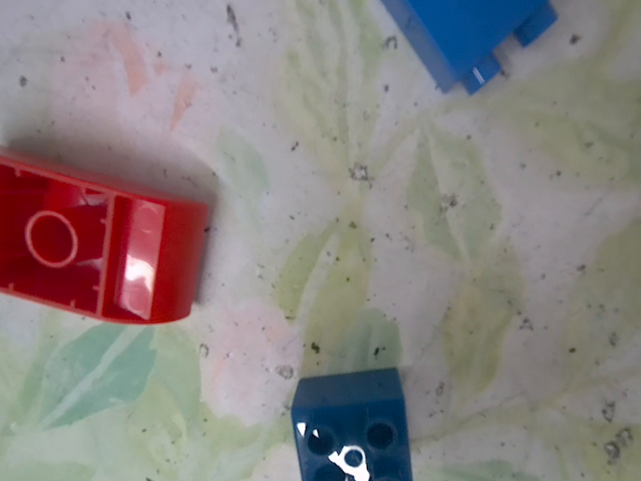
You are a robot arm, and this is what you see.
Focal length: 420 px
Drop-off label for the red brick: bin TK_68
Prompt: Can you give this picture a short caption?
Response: Toy bricks on a leafy patterned surface

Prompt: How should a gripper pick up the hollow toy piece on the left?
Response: Grip it gently by its two opposite outer side walls and lift it straight up.

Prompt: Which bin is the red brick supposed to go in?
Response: The red brick should go in bin TK_68.

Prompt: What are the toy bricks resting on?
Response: They are resting on a pale surface with a faded leaf pattern and dark specks.

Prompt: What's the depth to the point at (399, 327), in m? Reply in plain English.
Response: Roughly 0.128 metres.

